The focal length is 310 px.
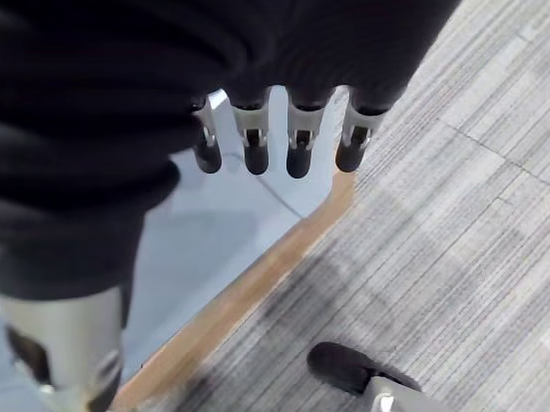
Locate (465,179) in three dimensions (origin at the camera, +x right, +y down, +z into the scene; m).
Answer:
(0.327, -0.045, 0.560)

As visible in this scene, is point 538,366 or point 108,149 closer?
point 108,149

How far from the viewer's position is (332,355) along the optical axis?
0.507 m

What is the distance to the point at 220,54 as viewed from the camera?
64mm

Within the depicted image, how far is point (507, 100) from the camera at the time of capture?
57.5 centimetres

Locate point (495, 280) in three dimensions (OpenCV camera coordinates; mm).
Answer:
(349, 120, 510)

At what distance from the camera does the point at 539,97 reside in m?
0.565

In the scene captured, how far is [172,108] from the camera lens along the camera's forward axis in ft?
0.220

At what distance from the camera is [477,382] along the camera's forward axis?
18.62 inches

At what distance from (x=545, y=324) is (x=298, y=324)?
372mm

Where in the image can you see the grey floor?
[498,218]

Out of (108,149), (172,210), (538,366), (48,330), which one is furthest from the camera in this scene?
(538,366)

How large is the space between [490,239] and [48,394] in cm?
60.1

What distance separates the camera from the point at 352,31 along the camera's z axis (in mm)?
75

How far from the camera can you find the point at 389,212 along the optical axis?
57.5 cm

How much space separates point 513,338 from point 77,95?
621mm

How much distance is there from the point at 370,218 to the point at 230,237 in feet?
1.051

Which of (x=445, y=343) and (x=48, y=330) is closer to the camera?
(x=48, y=330)
